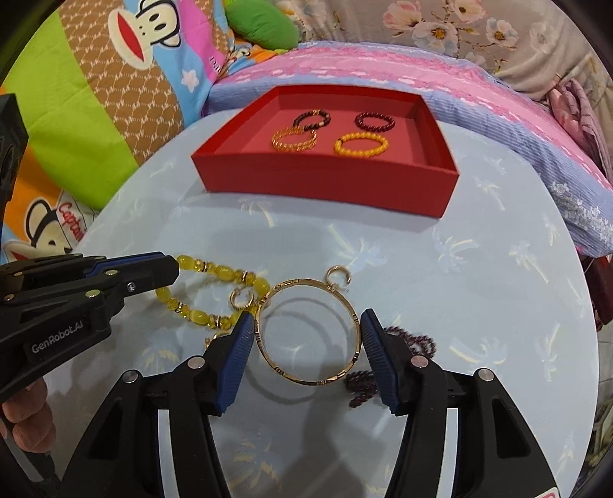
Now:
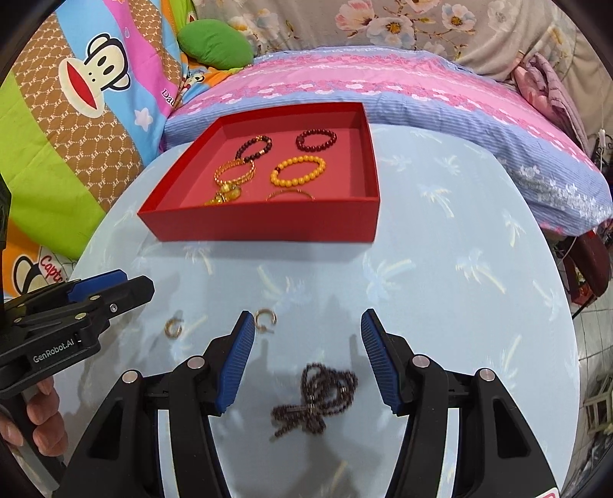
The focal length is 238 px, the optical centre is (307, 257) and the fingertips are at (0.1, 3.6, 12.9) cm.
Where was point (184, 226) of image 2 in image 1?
[246, 175]
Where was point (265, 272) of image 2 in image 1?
[337, 231]
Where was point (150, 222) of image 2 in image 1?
[203, 167]
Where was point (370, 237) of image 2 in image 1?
[440, 212]
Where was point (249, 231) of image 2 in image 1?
[321, 188]
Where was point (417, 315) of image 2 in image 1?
[481, 290]
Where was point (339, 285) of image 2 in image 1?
[412, 252]
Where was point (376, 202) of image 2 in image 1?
[454, 175]
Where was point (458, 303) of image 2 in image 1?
[513, 285]
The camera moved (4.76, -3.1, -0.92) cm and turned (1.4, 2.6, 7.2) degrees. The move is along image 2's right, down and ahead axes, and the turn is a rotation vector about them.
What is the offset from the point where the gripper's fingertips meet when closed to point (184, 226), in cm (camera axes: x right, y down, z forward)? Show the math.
Match in image 1: (246, 175)
Lens distortion: too large to triangulate
Depth by eye ≈ 21.1 cm
Right of the camera ≈ -12.1 cm
Down from the camera ≈ -3.0 cm
From the fingertips = (right, down, depth) − fingertips = (-12.1, -3.0, 21.1) − (0.1, 3.6, 12.9) = (-12.2, -6.6, 8.2) cm
Between the fingers? no
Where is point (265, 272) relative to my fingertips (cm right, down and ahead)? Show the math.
Match in image 1: (337, 231)
Lens distortion: small
With the camera's turn undone = (337, 231) rotated by (-1.4, -2.6, -7.2) degrees = (323, 234)
Shift in x = 323 − 265 = 58 px
Pixels from centre = 323 − 307 = 16 px
Depth = (focal length × move right − pixels from centre × move ahead) ÷ shift = (238 × 4.76 − 16 × (-0.92)) ÷ 58 = (1132.88 − (-14.72)) ÷ 58 = 1147.6 ÷ 58 = 19.8 cm
Right of the camera = (x − centre x) × depth ÷ focal length = (265 − 307) × 19.8 ÷ 238 = -3.5 cm
Down from the camera = (y − centre y) × depth ÷ focal length = (272 − 257) × 19.8 ÷ 238 = 1.2 cm
From the fingertips = (right, down, depth) − fingertips = (-3.5, 1.2, 19.8) − (0.1, 3.6, 12.9) = (-3.6, -2.4, 6.9) cm
Between the fingers? no
